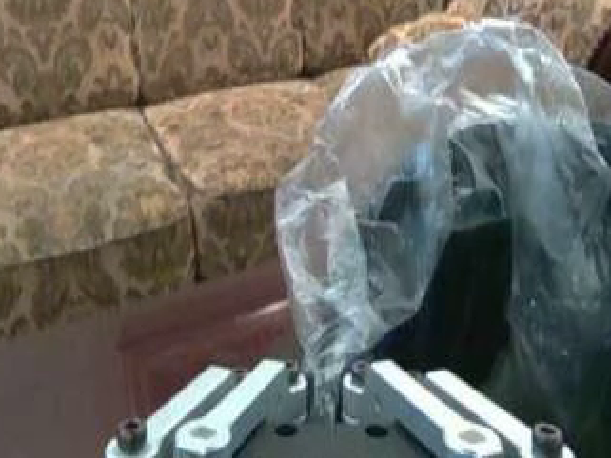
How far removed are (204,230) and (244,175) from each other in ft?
0.42

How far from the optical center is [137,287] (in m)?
1.30

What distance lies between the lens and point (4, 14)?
1584 millimetres

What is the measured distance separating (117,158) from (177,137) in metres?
0.17

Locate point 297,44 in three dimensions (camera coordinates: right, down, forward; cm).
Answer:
(-2.7, -45.0, 195.9)

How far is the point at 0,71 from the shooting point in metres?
1.60

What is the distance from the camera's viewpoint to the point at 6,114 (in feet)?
5.30

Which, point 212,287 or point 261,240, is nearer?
point 212,287

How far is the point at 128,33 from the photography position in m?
1.74

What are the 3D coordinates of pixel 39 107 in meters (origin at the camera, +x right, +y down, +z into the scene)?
(-0.733, -0.252, 1.650)

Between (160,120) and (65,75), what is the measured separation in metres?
0.28

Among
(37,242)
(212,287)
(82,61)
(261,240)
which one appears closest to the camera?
(212,287)

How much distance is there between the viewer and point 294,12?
76.58 inches

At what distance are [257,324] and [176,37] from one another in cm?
109.5

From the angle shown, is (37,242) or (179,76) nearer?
(37,242)

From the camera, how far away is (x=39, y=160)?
1.44 m

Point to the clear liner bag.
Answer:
[431, 145]

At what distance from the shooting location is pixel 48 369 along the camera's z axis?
0.82m
